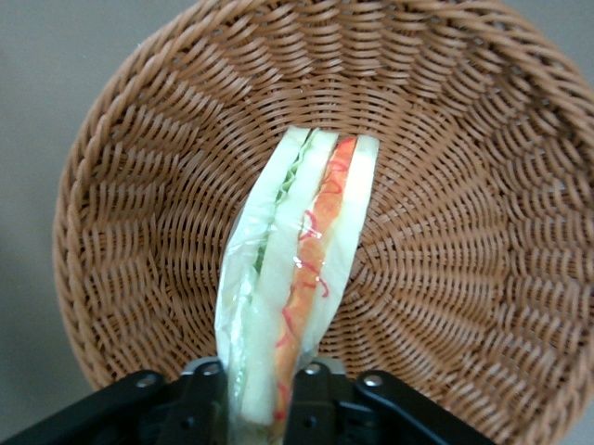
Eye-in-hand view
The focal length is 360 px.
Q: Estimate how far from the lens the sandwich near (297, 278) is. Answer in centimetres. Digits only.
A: 14.1
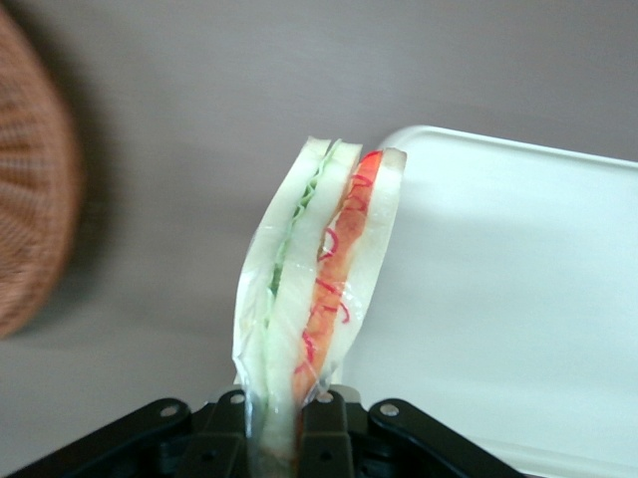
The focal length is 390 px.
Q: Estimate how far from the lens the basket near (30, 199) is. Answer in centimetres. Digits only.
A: 29.2
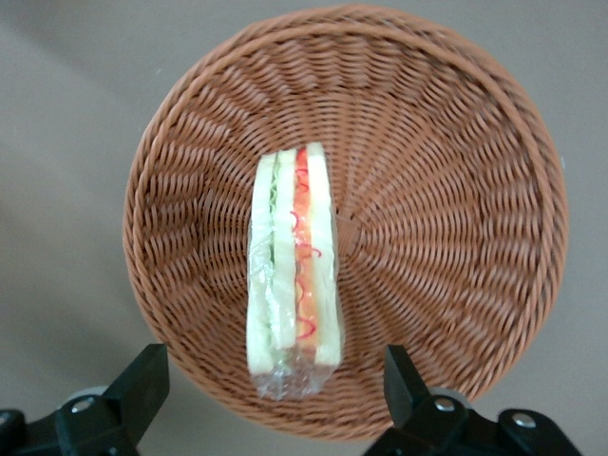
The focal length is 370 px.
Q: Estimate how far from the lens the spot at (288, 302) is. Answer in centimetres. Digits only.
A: 19.0
